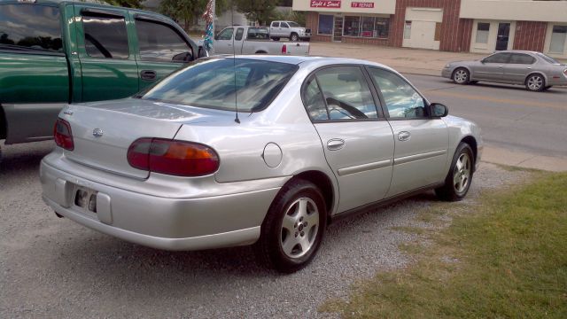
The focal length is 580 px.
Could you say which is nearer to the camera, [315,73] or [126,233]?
[126,233]

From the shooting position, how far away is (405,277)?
13.5 ft

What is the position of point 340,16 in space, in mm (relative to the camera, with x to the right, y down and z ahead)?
(5243, -13128, 53156)

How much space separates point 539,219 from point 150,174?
3785mm

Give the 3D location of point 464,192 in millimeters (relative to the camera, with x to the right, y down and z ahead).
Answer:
(1989, 365, 6359)

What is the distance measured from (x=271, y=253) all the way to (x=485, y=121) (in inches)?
403

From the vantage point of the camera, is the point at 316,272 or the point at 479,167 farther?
the point at 479,167

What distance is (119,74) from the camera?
682cm

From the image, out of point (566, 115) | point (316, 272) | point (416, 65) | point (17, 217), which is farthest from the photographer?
point (416, 65)

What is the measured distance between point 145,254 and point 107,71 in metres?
3.03

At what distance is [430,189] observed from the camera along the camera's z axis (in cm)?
577

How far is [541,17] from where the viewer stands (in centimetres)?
4197

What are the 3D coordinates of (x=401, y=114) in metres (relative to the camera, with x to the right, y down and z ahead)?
(1.08, -0.41, 5.29)

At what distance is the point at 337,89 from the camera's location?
4773 millimetres

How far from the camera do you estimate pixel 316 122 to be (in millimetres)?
4305

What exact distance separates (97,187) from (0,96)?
2750 millimetres

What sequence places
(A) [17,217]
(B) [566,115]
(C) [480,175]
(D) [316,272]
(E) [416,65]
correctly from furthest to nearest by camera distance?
(E) [416,65] > (B) [566,115] > (C) [480,175] > (A) [17,217] > (D) [316,272]

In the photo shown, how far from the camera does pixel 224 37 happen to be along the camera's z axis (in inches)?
993

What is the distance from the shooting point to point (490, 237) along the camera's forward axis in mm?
4945

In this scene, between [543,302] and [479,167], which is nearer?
[543,302]

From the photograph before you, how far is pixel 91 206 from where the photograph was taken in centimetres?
379

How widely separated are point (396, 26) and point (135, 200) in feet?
158

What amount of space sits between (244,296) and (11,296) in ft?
4.88
